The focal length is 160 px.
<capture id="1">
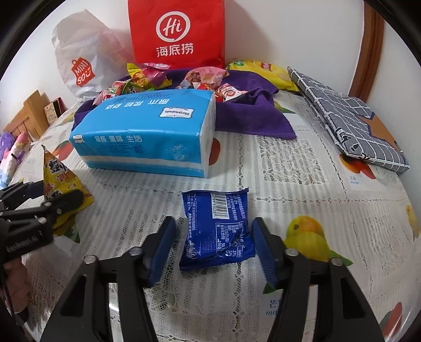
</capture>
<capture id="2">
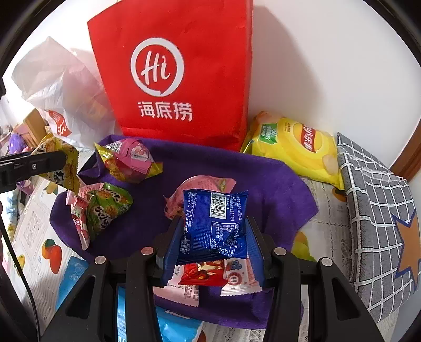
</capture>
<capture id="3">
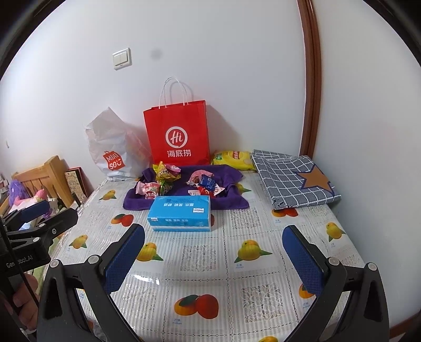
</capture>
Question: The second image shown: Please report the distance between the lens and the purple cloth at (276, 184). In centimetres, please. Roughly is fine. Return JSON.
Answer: {"answer_cm": 20}

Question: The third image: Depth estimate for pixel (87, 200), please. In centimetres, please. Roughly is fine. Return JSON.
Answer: {"answer_cm": 53}

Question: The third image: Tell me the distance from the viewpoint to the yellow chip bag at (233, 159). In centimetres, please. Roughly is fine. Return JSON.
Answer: {"answer_cm": 65}

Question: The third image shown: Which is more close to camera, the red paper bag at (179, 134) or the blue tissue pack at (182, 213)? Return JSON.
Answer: {"answer": "blue tissue pack"}

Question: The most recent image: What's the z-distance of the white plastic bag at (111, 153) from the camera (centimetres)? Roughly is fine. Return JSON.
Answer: {"answer_cm": 55}

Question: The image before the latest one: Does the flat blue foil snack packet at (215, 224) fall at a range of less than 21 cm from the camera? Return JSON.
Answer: {"answer": true}

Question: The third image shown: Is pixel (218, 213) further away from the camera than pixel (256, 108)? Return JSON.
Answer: {"answer": false}

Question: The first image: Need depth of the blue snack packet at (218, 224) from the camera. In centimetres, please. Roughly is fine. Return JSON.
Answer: {"answer_cm": 11}

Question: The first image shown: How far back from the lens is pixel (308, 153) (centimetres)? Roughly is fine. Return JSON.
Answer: {"answer_cm": 18}

